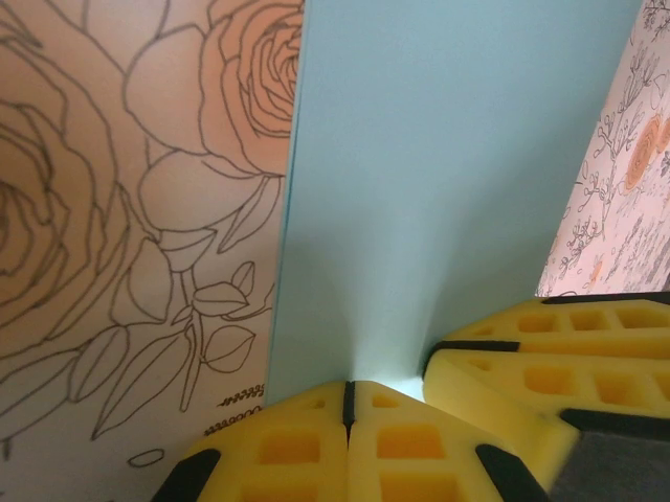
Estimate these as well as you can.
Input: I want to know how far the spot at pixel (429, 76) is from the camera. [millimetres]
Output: The camera is 73 mm from the spot at pixel (429, 76).
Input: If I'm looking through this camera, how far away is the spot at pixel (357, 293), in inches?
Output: It's roughly 3.3 in from the lens.
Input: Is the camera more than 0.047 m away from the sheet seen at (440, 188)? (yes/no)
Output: Yes.
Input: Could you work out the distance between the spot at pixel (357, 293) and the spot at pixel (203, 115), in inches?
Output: It comes to 1.8 in.
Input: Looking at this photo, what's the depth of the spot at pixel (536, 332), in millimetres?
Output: Around 113 mm.
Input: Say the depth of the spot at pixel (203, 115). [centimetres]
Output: 5.0 cm from the camera.
